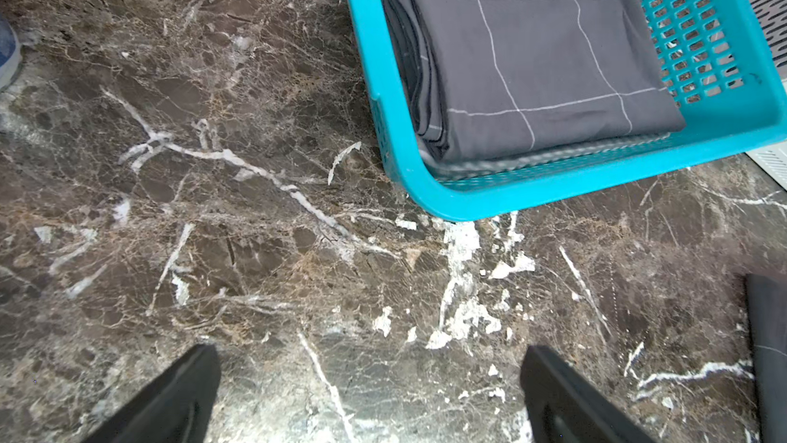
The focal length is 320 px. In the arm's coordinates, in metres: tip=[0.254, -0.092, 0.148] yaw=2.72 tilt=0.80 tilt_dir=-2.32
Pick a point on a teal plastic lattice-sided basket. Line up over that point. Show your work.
Teal plastic lattice-sided basket: pixel (714, 54)
Spot straight below the gripper: (309, 313)
Offset right in the image ≈ 0.315 m
Offset up in the image ≈ 0.189 m
Image right, in the arm's axes = (cos(yaw), sin(yaw)) = (cos(2.72), sin(2.72)) = (-0.912, 0.409)
Image up, in the arm's axes = (-sin(yaw), cos(yaw)) = (-0.409, -0.912)
Move = offset right * image right + offset up * image up = 0.315 * (-0.912, 0.409) + 0.189 * (-0.409, -0.912) = (-0.365, -0.044) m
Goal = tip + move = (0.254, -0.092) + (-0.365, -0.044) = (-0.111, -0.136) m
Distance to move = sqrt((-0.365)^2 + (-0.044)^2) = 0.368 m
Lined up to begin with (within 0.02 m)? 0.368 >= 0.02, so no
